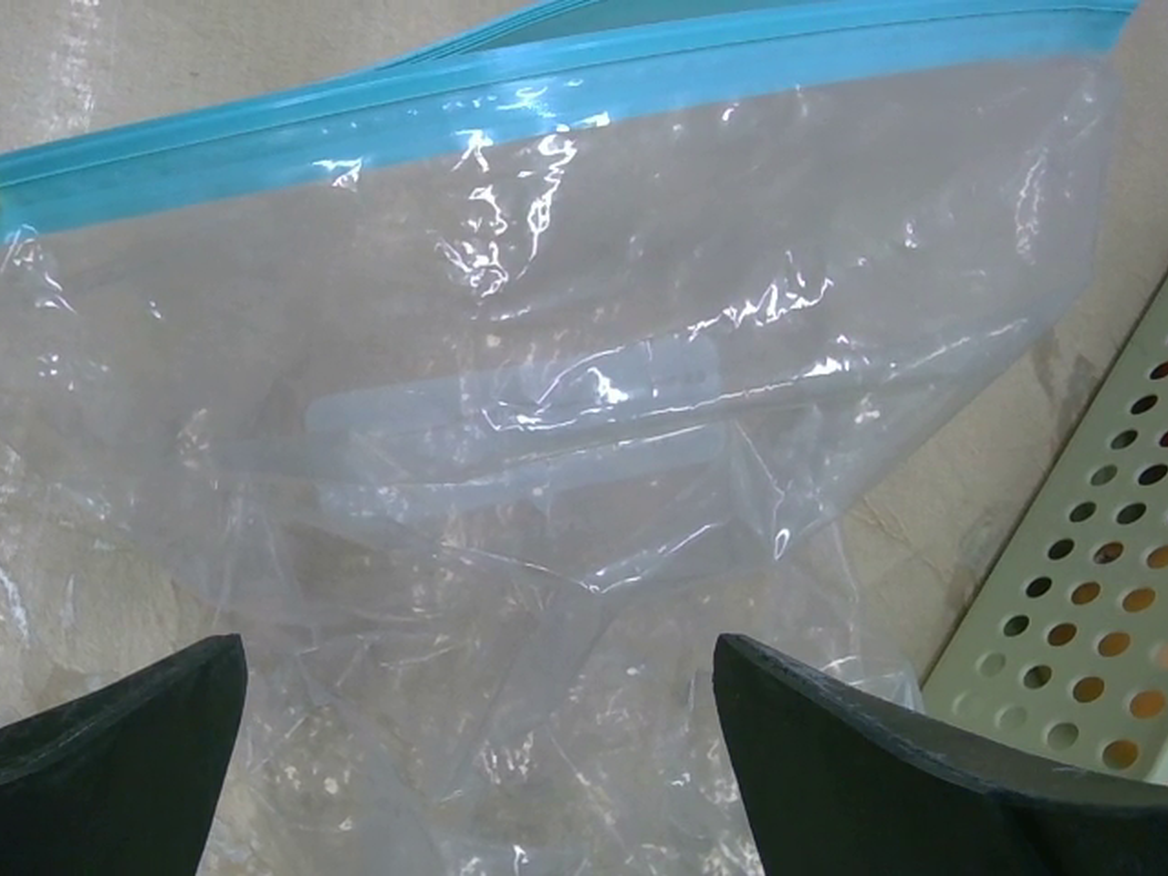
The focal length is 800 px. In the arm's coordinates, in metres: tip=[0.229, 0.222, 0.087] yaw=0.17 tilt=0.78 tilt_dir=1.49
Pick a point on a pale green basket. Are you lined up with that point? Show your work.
Pale green basket: pixel (1081, 670)
Spot straight below the gripper: (410, 582)
Offset right in the picture ≈ 0.177 m
Offset up in the picture ≈ -0.024 m
Picture right, in the arm's axes = (cos(yaw), sin(yaw)) = (cos(0.17), sin(0.17)) = (0.986, 0.169)
Picture up, in the arm's axes = (-sin(yaw), cos(yaw)) = (-0.169, 0.986)
Move = offset right · picture right + offset up · picture up = 0.177 · (0.986, 0.169) + (-0.024) · (-0.169, 0.986) = (0.179, 0.006) m
Goal = tip + move = (0.229, 0.222) + (0.179, 0.006) = (0.408, 0.228) m
Distance to move = √(0.179² + 0.006²) = 0.179 m
Lined up (within 0.02 m)? 0.179 ≥ 0.02, so no
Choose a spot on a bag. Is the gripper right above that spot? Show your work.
Bag: pixel (705, 323)
Spot straight below the gripper: (410, 582)
Offset right in the picture ≈ 0.041 m
Offset up in the picture ≈ 0.059 m
Picture right, in the arm's axes = (cos(yaw), sin(yaw)) = (cos(0.17), sin(0.17)) = (0.986, 0.169)
Picture up, in the arm's axes = (-sin(yaw), cos(yaw)) = (-0.169, 0.986)
Move = offset right · picture right + offset up · picture up = 0.041 · (0.986, 0.169) + 0.059 · (-0.169, 0.986) = (0.030, 0.065) m
Goal = tip + move = (0.229, 0.222) + (0.030, 0.065) = (0.259, 0.287) m
Distance to move = √(0.030² + 0.065²) = 0.072 m
Lined up (within 0.02 m)? 0.072 ≥ 0.02, so no
